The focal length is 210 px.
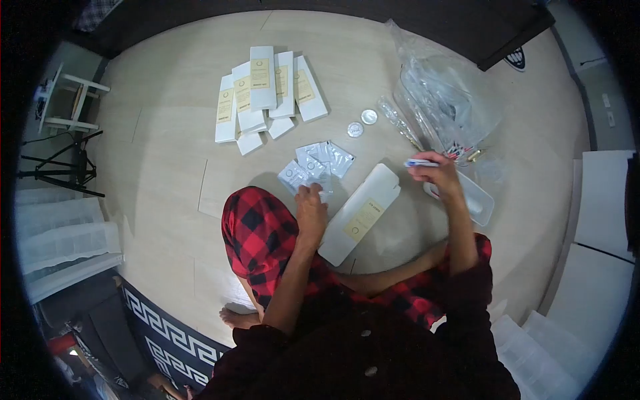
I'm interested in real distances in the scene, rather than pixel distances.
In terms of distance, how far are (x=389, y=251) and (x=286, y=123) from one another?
40.6cm

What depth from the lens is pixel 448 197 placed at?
0.319 metres

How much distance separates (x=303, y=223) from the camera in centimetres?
40.3

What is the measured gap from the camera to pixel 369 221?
0.462 metres

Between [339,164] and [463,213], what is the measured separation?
295 mm

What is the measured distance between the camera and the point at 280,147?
0.480 m

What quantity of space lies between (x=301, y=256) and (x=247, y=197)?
16.5 centimetres

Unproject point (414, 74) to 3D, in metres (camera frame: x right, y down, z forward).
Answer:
(0.188, -0.286, 0.352)

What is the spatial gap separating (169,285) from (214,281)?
0.761 feet

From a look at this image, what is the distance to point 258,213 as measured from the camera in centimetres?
39.8

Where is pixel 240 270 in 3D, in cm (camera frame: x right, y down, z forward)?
(-18.9, 13.9, 39.2)

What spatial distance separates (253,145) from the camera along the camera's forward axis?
18.02 inches

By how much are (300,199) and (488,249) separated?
1.563ft

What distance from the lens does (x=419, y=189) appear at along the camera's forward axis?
49.0 centimetres

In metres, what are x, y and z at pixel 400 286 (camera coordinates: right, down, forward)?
(0.160, 0.183, 0.413)

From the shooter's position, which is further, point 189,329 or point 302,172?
point 189,329

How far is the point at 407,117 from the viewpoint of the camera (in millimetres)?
455

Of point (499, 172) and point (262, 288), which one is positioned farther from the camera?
point (499, 172)

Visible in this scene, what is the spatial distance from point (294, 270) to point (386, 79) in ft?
1.672

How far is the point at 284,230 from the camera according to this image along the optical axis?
0.421 metres

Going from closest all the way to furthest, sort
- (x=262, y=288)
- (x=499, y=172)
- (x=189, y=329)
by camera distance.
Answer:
(x=262, y=288) → (x=499, y=172) → (x=189, y=329)

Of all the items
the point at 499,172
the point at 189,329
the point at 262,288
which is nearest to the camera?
the point at 262,288
